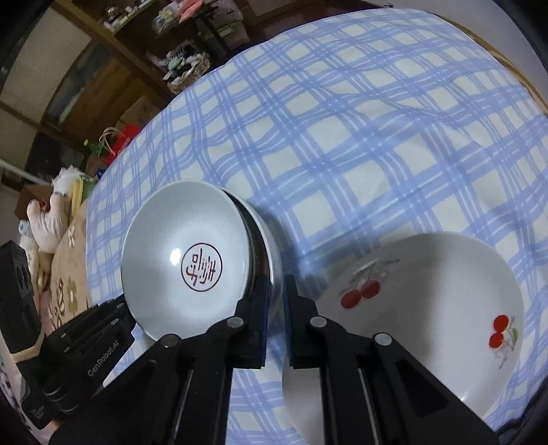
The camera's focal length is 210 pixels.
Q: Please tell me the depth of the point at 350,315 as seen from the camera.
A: ~124 millimetres
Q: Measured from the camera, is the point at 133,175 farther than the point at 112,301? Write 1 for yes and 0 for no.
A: 1
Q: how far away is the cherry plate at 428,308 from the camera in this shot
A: ~110 millimetres
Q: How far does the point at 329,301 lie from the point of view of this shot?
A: ~120 millimetres
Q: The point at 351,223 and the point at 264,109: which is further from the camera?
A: the point at 264,109
